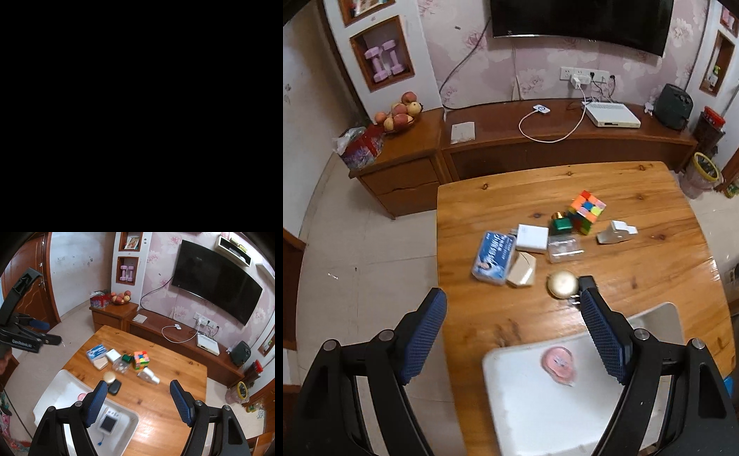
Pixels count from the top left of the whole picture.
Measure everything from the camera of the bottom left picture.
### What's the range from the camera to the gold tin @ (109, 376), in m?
0.386 metres

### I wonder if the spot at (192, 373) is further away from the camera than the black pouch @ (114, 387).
Yep

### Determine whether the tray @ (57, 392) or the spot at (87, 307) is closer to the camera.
The tray @ (57, 392)

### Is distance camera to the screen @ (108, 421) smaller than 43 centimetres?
Yep

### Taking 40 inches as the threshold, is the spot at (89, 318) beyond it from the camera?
Yep

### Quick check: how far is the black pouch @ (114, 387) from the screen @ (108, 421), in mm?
126 millimetres

